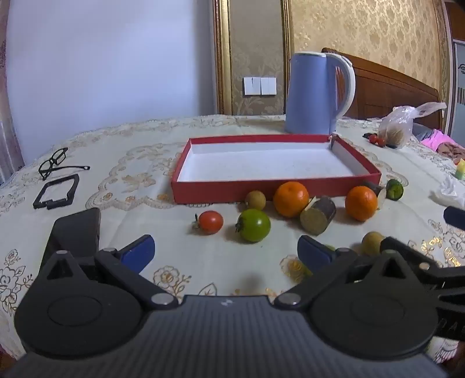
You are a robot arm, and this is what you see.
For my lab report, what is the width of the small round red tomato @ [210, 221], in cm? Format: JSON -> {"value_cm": 3.0}
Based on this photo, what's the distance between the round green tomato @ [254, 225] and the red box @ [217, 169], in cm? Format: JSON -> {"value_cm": 18.2}
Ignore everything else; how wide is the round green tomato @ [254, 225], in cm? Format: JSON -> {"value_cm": 3.4}
